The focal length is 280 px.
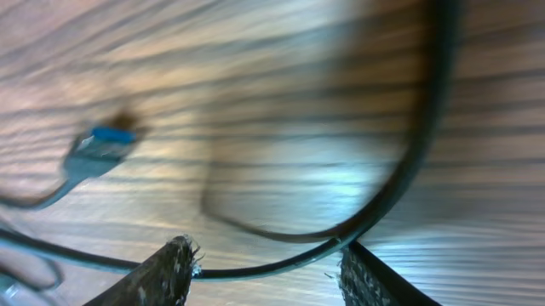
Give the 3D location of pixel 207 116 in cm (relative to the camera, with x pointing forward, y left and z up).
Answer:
(8.2, 1.9, 1.1)

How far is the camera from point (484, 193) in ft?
0.231

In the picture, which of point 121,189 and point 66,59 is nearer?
point 66,59

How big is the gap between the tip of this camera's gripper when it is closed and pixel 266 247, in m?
0.017

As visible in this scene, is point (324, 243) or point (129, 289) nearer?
point (129, 289)

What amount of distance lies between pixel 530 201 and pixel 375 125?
4.3 centimetres

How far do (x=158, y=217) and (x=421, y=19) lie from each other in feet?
0.386

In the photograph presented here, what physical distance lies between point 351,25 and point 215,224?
0.289ft

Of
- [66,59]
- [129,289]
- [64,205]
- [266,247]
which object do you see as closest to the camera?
[129,289]

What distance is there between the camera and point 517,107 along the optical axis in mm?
57

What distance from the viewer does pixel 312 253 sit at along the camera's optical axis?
10.4 centimetres

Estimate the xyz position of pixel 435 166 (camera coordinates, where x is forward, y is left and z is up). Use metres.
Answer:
(0.070, -0.042, -0.004)

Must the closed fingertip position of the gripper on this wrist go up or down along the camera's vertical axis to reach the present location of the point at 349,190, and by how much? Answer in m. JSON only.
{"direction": "up", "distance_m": 0.023}

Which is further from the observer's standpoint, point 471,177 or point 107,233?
point 107,233

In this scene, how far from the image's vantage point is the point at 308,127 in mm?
75

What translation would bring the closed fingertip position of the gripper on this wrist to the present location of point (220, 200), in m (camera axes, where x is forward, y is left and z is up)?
(0.008, 0.018, 0.017)

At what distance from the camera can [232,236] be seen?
0.114 meters

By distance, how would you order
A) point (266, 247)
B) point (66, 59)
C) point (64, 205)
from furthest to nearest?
point (64, 205)
point (266, 247)
point (66, 59)

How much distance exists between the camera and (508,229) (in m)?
0.075

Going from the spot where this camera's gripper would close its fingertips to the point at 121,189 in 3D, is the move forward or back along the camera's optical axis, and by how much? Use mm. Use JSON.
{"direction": "forward", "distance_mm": 23}

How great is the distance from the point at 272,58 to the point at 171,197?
72mm

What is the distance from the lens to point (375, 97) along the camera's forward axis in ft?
0.212

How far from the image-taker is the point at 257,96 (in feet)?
0.241

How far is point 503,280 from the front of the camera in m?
0.085

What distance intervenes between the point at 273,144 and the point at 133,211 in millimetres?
83

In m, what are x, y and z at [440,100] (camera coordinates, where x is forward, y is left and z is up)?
(0.061, -0.038, 0.011)

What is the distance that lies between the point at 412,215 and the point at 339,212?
0.070 ft
